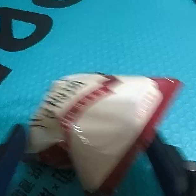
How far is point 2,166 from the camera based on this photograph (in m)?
0.077

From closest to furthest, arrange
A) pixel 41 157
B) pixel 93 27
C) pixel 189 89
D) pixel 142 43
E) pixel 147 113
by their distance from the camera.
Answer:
1. pixel 147 113
2. pixel 41 157
3. pixel 189 89
4. pixel 142 43
5. pixel 93 27

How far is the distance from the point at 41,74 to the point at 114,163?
13.4 cm

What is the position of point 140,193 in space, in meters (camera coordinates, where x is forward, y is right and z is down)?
(0.126, 0.031, 0.070)

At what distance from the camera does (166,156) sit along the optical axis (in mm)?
84

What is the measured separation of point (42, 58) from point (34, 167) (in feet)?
0.392

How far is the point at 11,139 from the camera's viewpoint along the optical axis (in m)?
0.093

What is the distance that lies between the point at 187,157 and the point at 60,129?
97 millimetres

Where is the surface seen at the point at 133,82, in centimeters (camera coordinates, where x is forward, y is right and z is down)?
(11.1, 2.0, -0.8)

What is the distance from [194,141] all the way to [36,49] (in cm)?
19.2

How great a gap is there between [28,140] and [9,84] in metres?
0.100

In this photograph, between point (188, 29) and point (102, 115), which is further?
point (188, 29)

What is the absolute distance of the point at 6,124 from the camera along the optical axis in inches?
6.66

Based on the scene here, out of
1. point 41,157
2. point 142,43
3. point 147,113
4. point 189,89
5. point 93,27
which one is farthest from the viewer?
point 93,27

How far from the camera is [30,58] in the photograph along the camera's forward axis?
212 millimetres

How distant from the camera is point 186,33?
19.9 cm

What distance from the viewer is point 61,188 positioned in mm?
135

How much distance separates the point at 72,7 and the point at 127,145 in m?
0.229

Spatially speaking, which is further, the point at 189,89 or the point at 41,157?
the point at 189,89

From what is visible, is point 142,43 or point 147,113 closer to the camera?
point 147,113

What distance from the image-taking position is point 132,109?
10.2cm

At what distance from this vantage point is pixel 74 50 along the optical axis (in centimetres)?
20.9

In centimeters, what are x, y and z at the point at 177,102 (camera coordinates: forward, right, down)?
(15.9, 6.9, 0.5)
